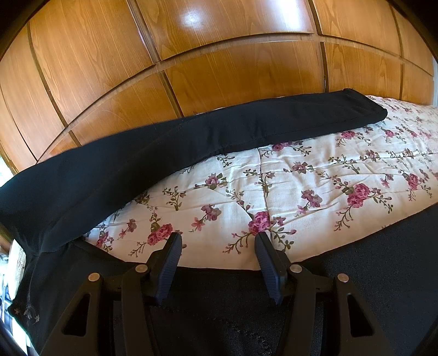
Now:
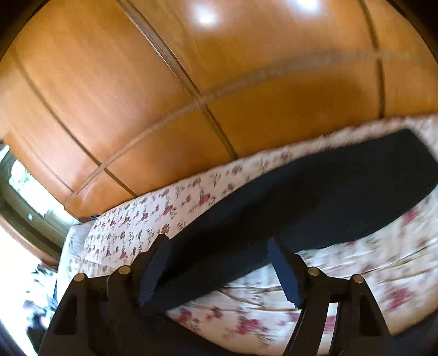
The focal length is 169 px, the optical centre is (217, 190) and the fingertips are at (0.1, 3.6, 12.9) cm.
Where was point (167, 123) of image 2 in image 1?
[130, 85]
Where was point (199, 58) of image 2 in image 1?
[166, 32]
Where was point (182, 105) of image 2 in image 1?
[145, 69]
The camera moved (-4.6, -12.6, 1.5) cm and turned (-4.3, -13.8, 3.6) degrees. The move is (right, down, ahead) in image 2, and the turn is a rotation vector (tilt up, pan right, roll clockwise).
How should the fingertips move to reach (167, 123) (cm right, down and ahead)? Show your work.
Same point in image 1: (130, 85)
Lens distortion: too large to triangulate
Estimated depth ≈ 30.4 cm
Right of the camera ≈ -9.9 cm
Down from the camera ≈ -13.3 cm
Offset = (right, down, depth) − fingertips = (-9.9, -13.3, 30.4) − (0.1, 3.6, 12.9) = (-10.0, -16.9, 17.5) cm
Between the fingers? no
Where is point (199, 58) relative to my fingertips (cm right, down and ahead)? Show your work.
Same point in image 1: (166, 32)
Lens distortion: too large to triangulate
Estimated depth ≈ 20.2 cm
Right of the camera ≈ -2.8 cm
Down from the camera ≈ -20.5 cm
Offset = (right, down, depth) − fingertips = (-2.8, -20.5, 20.2) − (0.1, 3.6, 12.9) = (-2.9, -24.1, 7.3) cm
Between the fingers? no
